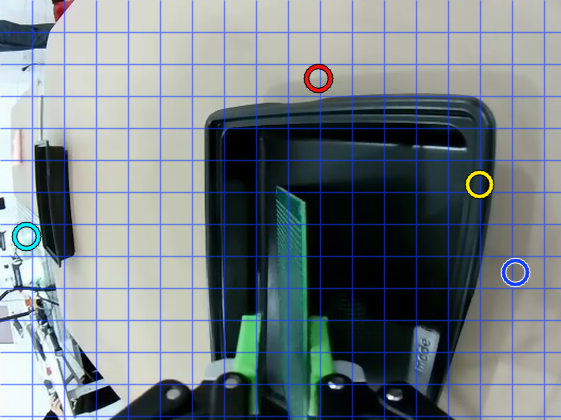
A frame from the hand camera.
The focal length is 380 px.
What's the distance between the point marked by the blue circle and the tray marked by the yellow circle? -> about 4.7 cm
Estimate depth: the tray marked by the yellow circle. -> about 10.4 cm
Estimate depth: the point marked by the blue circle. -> about 12.4 cm
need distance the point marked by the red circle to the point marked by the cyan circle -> about 226.1 cm
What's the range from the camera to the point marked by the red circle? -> about 17.8 cm
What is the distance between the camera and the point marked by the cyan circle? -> about 186.1 cm
